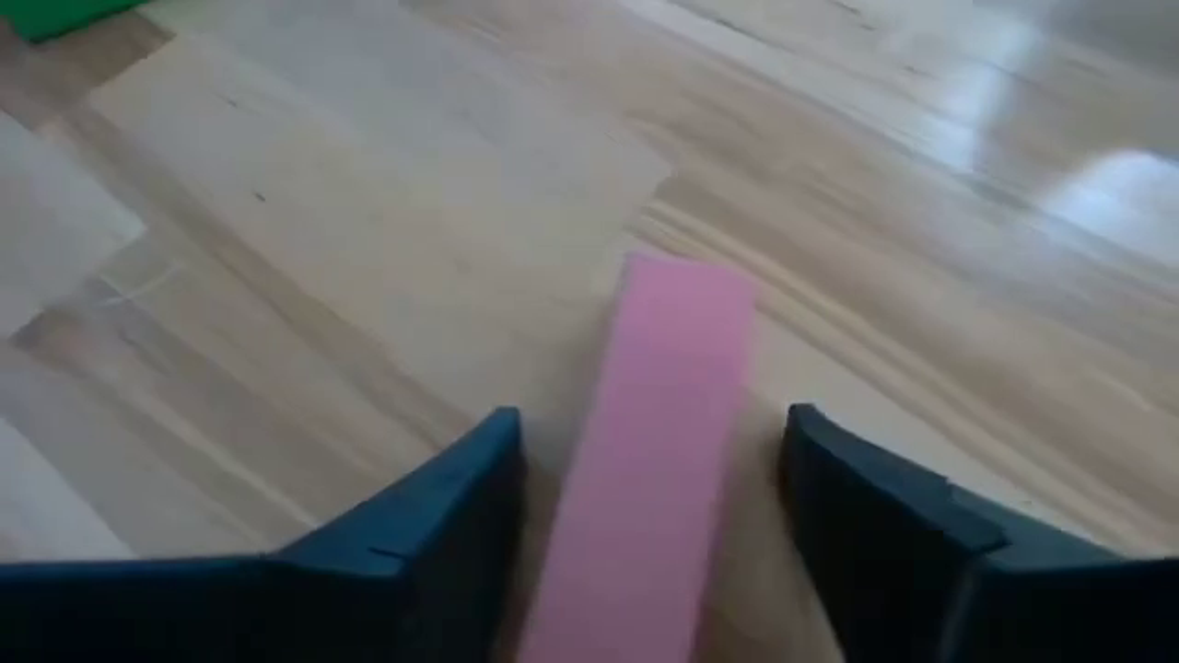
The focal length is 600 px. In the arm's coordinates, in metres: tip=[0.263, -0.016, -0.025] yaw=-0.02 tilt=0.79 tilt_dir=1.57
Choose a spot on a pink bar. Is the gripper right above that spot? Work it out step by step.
Pink bar: at (656, 442)
Where the gripper would land: (659, 435)
Gap right in the picture ≈ -0.002 m
Gap up in the picture ≈ -0.005 m
Picture right, in the arm's axes = (cos(yaw), sin(yaw)) = (cos(-0.02), sin(-0.02)) = (1.000, -0.020)
Picture up, in the arm's axes = (-sin(yaw), cos(yaw)) = (0.020, 1.000)
Move = gap right × picture right + gap up × picture up = -0.002 × (1.000, -0.020) + (-0.005) × (0.020, 1.000) = (-0.002, -0.005) m
New position = tip + move = (0.263, -0.016) + (-0.002, -0.005) = (0.261, -0.021) m
Distance to move = √((-0.002)² + (-0.005)²) = 0.005 m
Lined up (within 0.02 m)? 0.005 < 0.02, so yes
